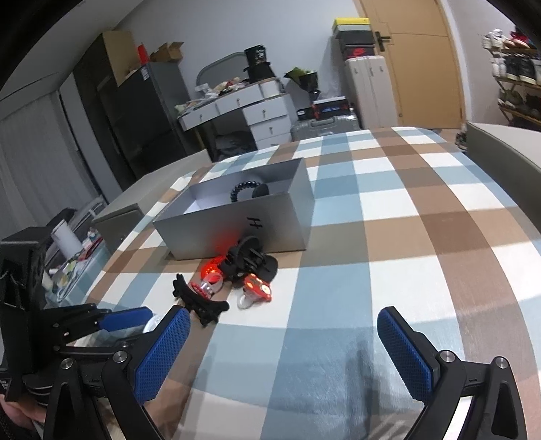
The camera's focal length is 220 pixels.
Looking at the spot at pixel (155, 152) and the spot at pixel (138, 374), the camera sits closer to the spot at pixel (138, 374).
For the spot at pixel (302, 96) versus the spot at pixel (411, 238), the deeper object is the spot at pixel (302, 96).
Looking through the camera, the spot at pixel (189, 189) is about 33 cm away.
From the spot at pixel (189, 189) to the spot at pixel (138, 374) it is 30 cm.
The spot at pixel (184, 193) is at a depth of 32 cm.
